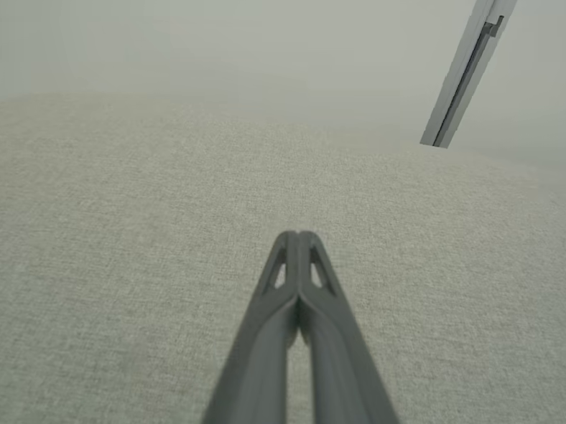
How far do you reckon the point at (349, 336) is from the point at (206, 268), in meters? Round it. 0.16 meters
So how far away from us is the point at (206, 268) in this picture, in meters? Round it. 0.22 meters
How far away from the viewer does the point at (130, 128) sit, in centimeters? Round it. 37 centimeters
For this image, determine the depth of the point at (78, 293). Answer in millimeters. 196 millimeters
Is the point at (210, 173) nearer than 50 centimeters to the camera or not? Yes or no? yes
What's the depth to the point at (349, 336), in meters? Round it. 0.07 meters
